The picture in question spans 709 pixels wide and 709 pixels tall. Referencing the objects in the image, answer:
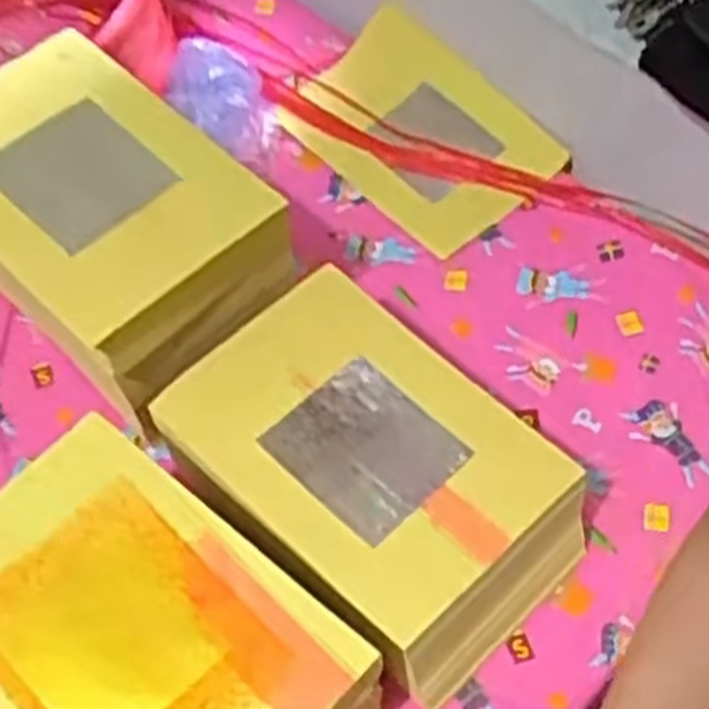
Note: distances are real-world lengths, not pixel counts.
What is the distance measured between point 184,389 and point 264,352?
0.06m

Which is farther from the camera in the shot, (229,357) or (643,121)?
(643,121)

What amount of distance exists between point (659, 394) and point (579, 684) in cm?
23.8

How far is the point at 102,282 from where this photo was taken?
68.4 centimetres

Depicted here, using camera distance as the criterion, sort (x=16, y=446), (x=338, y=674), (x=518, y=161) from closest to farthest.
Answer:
(x=338, y=674)
(x=16, y=446)
(x=518, y=161)

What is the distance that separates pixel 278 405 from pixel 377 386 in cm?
6.4

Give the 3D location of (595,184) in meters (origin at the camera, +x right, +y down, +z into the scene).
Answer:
(0.205, -0.143, 0.859)

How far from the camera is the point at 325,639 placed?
0.53m

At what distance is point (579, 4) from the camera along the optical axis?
817mm

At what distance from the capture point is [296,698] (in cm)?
51.9

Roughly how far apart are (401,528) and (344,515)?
0.04m

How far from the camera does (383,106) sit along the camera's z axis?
92.0cm

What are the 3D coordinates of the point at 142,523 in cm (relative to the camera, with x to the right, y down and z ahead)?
(-12.0, 9.6, 57.8)

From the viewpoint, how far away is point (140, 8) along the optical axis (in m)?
0.90

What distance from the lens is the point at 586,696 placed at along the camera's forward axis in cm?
64.1

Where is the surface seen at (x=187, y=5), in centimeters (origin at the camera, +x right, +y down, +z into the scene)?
(-15.8, -33.3, 102.2)

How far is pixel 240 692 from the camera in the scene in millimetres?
522

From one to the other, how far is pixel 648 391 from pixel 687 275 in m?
0.11

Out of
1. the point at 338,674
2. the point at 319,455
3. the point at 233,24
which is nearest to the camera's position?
the point at 338,674

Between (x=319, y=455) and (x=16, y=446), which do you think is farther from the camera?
(x=16, y=446)

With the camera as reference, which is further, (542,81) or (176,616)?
(542,81)

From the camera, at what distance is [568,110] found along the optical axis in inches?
33.57

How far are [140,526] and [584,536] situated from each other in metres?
0.31
